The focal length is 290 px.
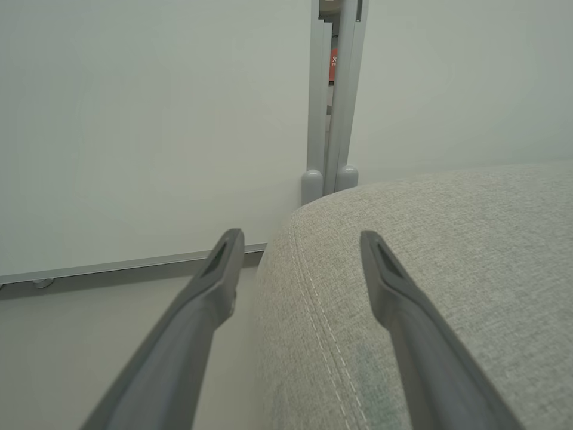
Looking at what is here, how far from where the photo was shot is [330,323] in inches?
6.44

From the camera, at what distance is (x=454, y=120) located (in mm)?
473

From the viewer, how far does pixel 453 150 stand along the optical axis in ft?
1.64

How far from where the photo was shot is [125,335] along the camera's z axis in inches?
19.48

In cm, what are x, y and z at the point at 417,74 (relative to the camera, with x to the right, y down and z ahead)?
(19.7, -21.1, 42.7)

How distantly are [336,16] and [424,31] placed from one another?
13.1 cm

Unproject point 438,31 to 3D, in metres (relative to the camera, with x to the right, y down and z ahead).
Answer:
(0.218, -0.264, 0.403)

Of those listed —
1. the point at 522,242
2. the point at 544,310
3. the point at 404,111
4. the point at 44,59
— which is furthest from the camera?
the point at 404,111

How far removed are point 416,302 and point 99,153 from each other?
18.19 inches

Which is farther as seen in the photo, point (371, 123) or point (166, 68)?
point (371, 123)

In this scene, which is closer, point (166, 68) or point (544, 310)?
point (544, 310)

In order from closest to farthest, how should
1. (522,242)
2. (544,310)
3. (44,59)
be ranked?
(544,310) < (522,242) < (44,59)

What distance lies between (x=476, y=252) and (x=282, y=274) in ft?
0.42

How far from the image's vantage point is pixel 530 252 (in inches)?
6.60

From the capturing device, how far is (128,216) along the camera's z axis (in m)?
0.47

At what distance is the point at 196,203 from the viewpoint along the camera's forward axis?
1.567 feet

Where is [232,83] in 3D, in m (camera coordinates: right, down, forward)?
(-0.073, -0.179, 0.396)

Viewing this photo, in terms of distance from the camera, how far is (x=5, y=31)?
1.041 feet

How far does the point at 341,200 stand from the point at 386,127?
27.3 cm

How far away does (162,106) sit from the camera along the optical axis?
0.39 metres

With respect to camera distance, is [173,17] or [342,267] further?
[173,17]

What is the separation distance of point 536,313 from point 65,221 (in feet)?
1.86

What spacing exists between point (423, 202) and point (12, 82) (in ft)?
1.59
